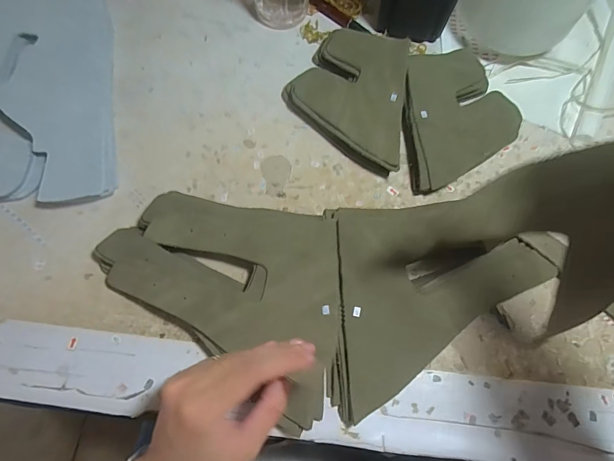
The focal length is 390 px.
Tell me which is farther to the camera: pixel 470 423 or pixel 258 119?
pixel 258 119

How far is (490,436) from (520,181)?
0.649 feet

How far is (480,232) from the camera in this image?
262mm

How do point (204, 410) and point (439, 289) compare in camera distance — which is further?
point (439, 289)

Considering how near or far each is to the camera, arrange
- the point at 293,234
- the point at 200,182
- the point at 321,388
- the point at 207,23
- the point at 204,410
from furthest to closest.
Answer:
the point at 207,23 > the point at 200,182 > the point at 293,234 > the point at 321,388 > the point at 204,410

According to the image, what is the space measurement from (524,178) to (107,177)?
0.33 m

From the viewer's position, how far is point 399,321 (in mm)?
312

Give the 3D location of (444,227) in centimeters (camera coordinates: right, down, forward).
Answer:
(9.3, -0.2, 26.3)

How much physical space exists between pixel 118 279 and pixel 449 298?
267mm

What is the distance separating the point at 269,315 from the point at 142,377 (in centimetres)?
10.8

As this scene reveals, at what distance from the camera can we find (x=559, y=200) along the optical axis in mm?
232

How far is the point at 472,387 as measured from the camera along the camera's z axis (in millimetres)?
307

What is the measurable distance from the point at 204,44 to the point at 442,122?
269 millimetres

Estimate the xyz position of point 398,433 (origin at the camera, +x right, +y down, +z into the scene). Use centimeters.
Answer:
(7.0, 15.5, 29.4)

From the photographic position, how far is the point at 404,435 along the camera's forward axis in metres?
0.29

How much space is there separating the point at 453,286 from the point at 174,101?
0.32m

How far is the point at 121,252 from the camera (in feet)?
1.04

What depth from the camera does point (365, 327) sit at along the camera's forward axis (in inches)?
12.15

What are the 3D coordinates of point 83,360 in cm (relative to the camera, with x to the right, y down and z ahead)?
(-17.5, 10.2, 30.2)

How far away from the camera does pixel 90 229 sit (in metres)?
0.34

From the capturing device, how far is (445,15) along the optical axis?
1.350 ft

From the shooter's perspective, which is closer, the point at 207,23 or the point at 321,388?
the point at 321,388

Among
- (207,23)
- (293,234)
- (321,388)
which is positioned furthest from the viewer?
(207,23)
